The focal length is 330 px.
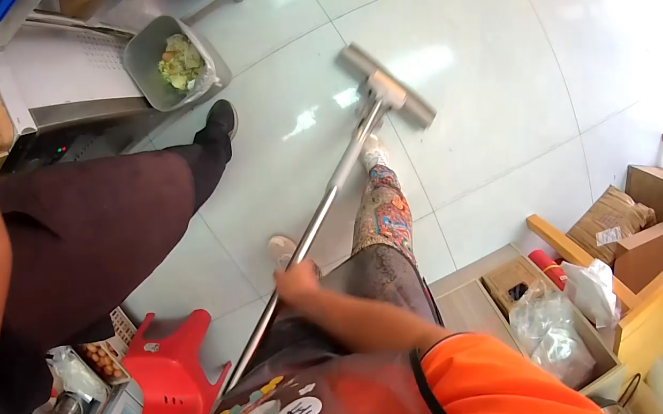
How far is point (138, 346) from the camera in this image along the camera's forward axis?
3.599ft

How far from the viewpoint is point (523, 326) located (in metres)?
0.812

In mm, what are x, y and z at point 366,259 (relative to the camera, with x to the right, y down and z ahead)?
(71, 106, 660)

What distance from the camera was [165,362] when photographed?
1.082 metres

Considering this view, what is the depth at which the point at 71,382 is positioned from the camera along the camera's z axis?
0.916m

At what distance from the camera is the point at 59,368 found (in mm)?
907

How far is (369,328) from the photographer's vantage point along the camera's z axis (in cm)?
36.1

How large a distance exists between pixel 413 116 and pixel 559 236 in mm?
696

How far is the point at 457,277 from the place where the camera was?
1.253m

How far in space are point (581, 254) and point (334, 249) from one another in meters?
0.869

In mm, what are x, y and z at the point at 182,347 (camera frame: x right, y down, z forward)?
(-591, 550, 1122)

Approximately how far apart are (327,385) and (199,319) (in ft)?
3.994

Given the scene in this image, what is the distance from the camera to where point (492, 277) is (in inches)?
43.46

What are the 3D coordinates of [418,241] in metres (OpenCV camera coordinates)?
(0.335, 0.125, 1.224)

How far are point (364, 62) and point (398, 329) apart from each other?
0.895 m

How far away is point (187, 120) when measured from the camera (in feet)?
3.436
